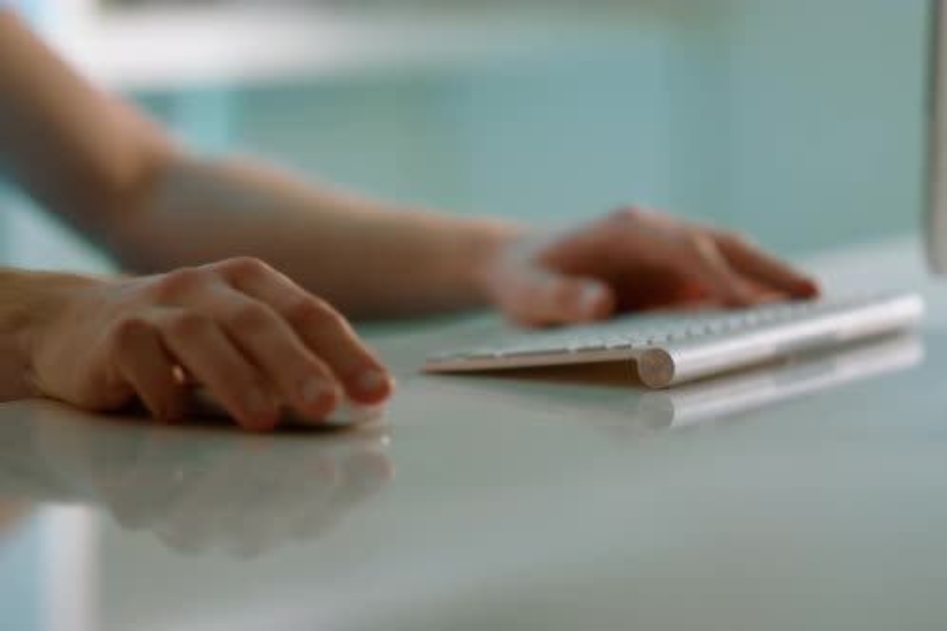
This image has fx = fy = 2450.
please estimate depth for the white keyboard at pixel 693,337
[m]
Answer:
Close to 1.24 metres.
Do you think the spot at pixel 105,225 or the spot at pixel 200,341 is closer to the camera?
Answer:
Pretty sure it's the spot at pixel 200,341.
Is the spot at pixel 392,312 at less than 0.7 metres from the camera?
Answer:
no
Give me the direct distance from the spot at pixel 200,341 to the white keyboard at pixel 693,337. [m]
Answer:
They're about 0.27 metres apart.
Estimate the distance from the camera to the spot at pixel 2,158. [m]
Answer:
I'd say 1.77 metres.
